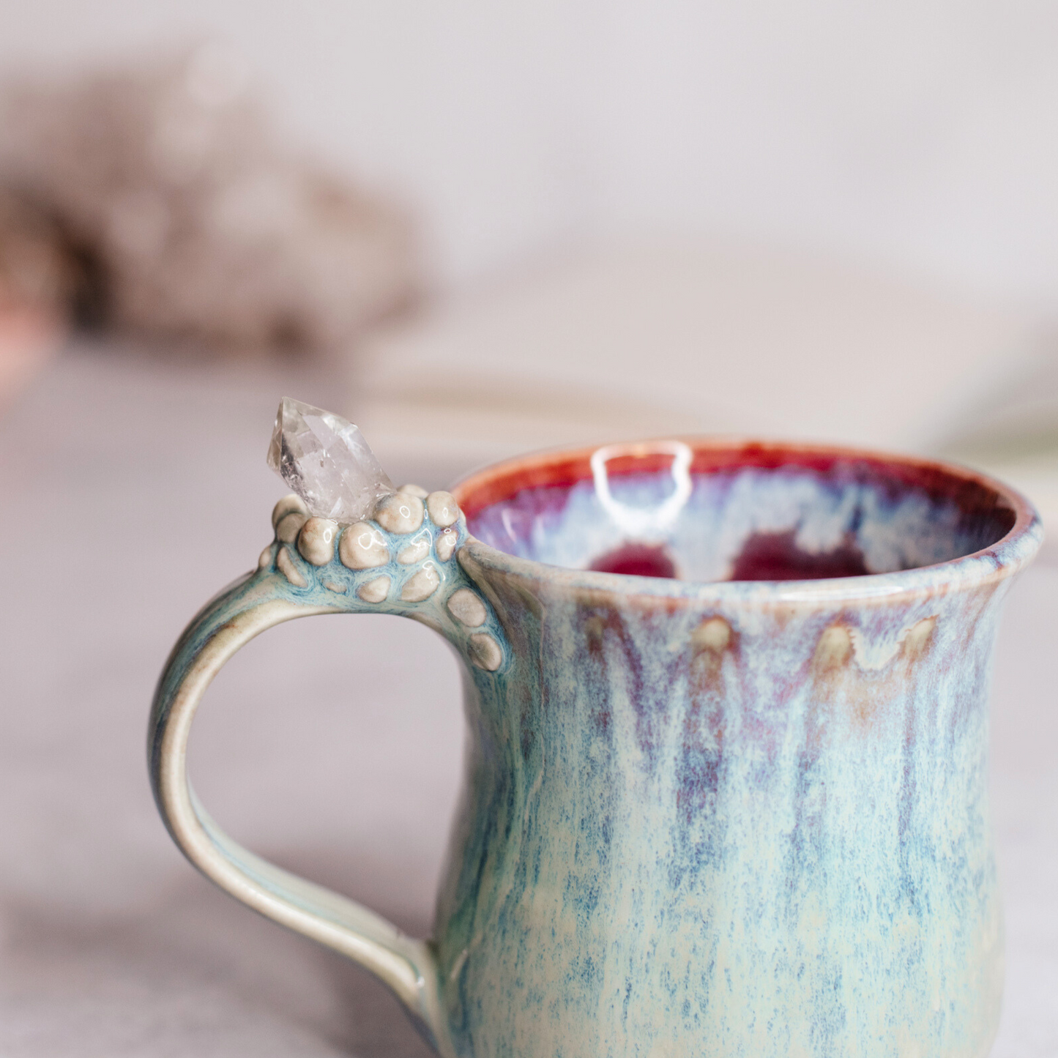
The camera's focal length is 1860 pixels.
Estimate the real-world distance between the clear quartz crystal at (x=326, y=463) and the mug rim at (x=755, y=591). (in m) They're about 0.068 metres apart.
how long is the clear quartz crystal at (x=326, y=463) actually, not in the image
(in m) My estimate is 0.021 metres.
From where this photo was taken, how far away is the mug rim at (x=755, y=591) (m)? Depth: 0.262 metres.
